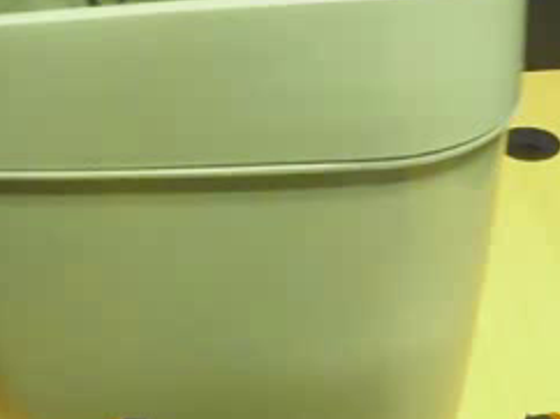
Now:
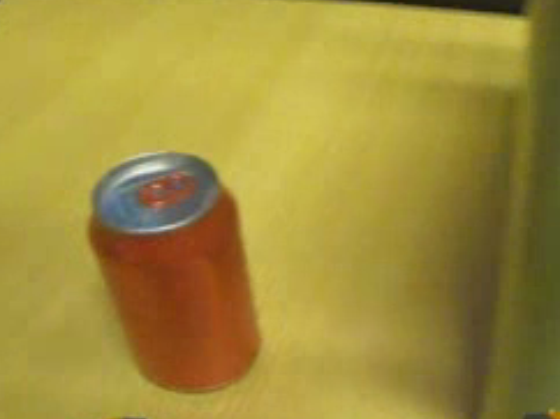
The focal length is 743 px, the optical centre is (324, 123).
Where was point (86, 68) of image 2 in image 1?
out of view
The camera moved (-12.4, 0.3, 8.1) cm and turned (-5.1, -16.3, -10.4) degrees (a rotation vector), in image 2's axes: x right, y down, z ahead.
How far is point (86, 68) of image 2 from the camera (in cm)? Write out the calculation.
Same point in image 1: out of view, so can't triangulate
Depth ≈ 62.2 cm
